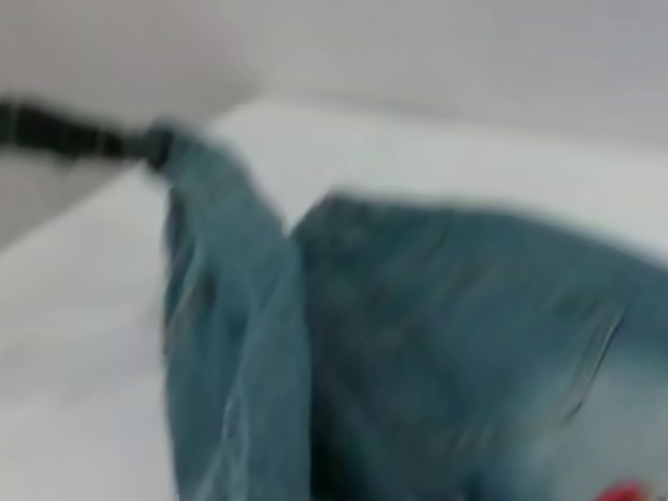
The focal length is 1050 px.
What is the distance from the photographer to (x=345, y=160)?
2.234 ft

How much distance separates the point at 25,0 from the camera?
1.025 metres

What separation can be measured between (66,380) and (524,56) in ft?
0.998

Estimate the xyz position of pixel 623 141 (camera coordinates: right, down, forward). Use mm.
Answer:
(160, -60, 572)

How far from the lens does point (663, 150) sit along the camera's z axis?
55.3 centimetres

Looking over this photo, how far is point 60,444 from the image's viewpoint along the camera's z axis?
523 mm

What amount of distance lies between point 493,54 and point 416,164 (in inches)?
3.26

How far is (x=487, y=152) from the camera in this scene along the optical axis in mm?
620

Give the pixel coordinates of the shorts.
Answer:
(454, 347)

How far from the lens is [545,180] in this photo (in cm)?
56.7

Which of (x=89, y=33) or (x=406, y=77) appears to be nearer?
(x=406, y=77)

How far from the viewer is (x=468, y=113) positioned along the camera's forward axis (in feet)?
2.137

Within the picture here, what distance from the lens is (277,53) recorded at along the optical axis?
76.4 cm

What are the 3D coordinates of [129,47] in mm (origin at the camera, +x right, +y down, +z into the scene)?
(-178, -177, 929)

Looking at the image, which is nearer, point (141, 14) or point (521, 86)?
point (521, 86)

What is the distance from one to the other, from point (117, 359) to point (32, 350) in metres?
0.073

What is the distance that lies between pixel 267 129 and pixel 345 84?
3.32 inches
